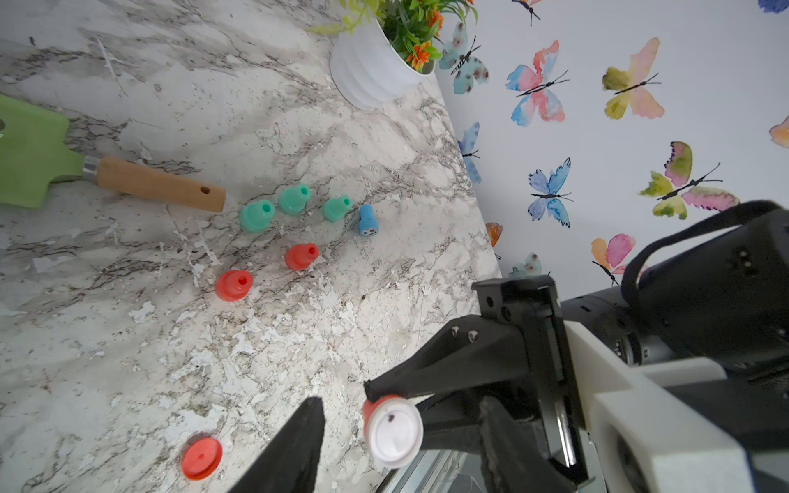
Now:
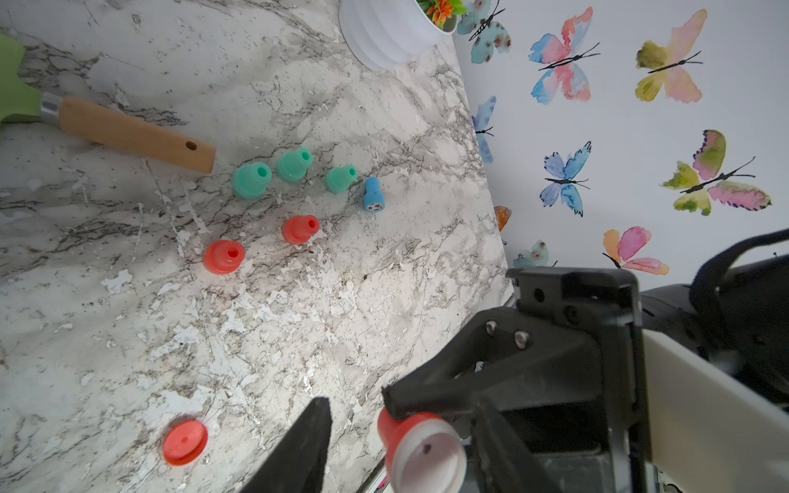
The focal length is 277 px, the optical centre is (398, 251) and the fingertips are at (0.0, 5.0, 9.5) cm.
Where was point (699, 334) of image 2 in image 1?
[630, 323]
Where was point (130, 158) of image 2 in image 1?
[153, 204]
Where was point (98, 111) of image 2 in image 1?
[127, 167]
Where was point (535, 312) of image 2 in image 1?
[489, 316]
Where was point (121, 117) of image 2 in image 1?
[146, 170]
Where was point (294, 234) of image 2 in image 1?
[296, 261]
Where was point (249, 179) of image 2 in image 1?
[255, 215]
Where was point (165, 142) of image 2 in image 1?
[182, 188]
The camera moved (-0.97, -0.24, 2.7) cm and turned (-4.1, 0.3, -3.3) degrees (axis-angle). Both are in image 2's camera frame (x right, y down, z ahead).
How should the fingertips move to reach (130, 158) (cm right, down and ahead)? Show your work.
In image 1: (153, 204)
Lens distortion: small
With the camera's turn undone = (153, 204) rotated by (4.1, -0.3, 3.3) degrees = (150, 169)
Parallax in x = 150 - 130 = 20 px
Pixels from centre = 150 - 398 = -248 px
Depth = (focal length · move right - pixels from centre · move ahead) / parallax = (277 · (-0.97) - (-248) · 2.7) / 20 = (-268.69 - (-669.6)) / 20 = 400.91 / 20 = 20.0 cm
Right of the camera ≈ -19.4 cm
Down from the camera ≈ -6.3 cm
Offset = (right, down, depth) - fingertips = (-19.4, -6.3, 20.0) - (0.0, 5.0, 9.5) = (-19.4, -11.3, 10.5) cm
If I closed now, would that point be between the fingertips? no
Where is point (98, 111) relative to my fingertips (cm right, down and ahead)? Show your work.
In image 1: (127, 167)
Lens distortion: small
With the camera's turn undone = (127, 167) rotated by (4.1, -0.3, 3.3) degrees = (123, 128)
Parallax in x = 123 - 98 = 25 px
Pixels from centre = 123 - 398 = -275 px
Depth = (focal length · move right - pixels from centre · move ahead) / parallax = (277 · (-0.97) - (-275) · 2.7) / 25 = (-268.69 - (-742.5)) / 25 = 473.81 / 25 = 19.0 cm
Right of the camera ≈ -20.6 cm
Down from the camera ≈ -9.0 cm
Offset = (right, down, depth) - fingertips = (-20.6, -9.0, 19.0) - (0.0, 5.0, 9.5) = (-20.6, -14.0, 9.5) cm
If I closed now, would that point be between the fingertips? no
